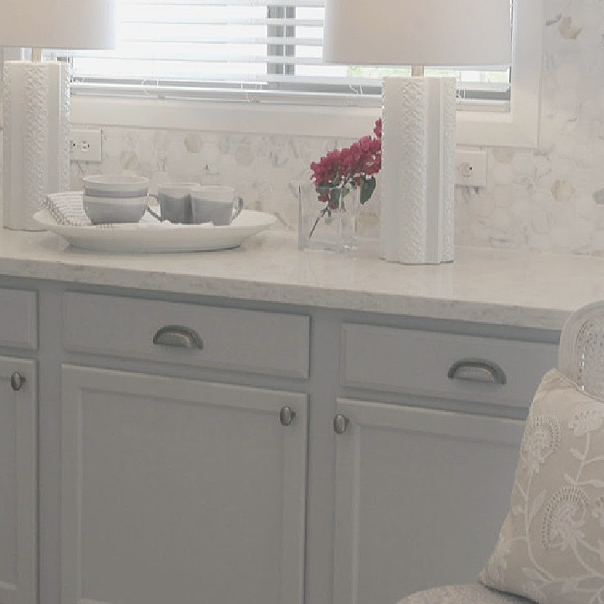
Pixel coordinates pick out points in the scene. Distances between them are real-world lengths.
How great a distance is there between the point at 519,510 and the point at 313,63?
1.42 metres

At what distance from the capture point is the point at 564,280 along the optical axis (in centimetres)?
272

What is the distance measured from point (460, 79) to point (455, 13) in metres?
0.45

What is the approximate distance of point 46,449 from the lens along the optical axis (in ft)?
9.44

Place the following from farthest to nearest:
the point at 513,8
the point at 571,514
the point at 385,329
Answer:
the point at 513,8 → the point at 385,329 → the point at 571,514

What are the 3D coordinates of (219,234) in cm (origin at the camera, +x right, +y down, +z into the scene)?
(-16, -13, 290)

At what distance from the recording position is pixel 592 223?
3.02 m

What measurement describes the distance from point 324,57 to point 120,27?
62 centimetres

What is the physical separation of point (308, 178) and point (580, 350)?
1.14 m

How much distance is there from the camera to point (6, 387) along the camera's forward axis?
9.48 ft

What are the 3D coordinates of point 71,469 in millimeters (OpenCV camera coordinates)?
(-450, 328, 2855)

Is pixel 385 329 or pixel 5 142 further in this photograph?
pixel 5 142

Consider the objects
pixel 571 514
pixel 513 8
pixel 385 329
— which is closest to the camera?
pixel 571 514

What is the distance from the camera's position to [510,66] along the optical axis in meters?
3.05

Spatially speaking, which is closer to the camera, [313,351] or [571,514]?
[571,514]

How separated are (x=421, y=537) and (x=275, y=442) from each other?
32cm

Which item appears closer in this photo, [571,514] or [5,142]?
[571,514]

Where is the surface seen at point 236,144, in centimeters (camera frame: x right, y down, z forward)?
(-15, -36, 332)

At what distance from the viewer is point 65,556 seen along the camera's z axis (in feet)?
9.49

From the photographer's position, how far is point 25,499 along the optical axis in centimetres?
291

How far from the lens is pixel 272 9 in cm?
333

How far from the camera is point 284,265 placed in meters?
2.79

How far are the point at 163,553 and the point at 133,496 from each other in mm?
124
